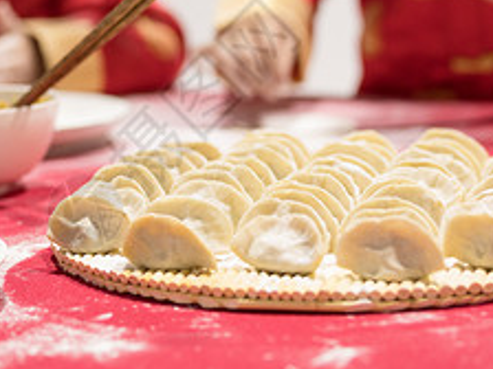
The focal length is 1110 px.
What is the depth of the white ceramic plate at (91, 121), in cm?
168.6
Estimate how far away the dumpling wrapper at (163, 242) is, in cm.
90.6
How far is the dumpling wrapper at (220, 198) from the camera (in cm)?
99.0
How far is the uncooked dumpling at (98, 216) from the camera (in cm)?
98.0
